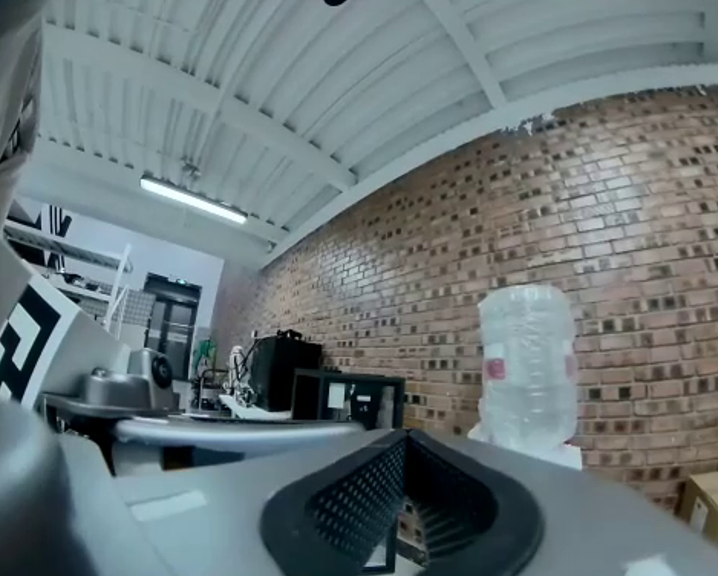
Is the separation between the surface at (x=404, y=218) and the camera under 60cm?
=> No
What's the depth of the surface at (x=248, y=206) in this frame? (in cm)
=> Roughly 284.6cm.
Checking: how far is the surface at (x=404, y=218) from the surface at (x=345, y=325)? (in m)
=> Roughly 0.803m.
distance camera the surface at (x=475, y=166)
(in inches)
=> I'd say 44.2in.
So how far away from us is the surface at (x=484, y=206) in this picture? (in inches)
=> The camera is 39.8in from the surface at (x=484, y=206).
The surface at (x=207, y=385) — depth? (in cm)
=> Estimated at 306.0cm.
